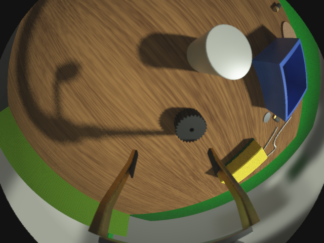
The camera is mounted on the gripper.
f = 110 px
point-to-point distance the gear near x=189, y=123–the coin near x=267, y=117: 17.6 centimeters
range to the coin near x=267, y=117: 14.1 centimeters
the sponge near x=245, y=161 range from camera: 15.6 centimeters
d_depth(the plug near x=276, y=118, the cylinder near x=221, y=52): 8.1 centimeters
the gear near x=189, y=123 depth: 12.4 centimeters
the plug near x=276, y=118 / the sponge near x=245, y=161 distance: 11.9 centimeters
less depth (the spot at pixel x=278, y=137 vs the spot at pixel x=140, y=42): the spot at pixel x=140, y=42
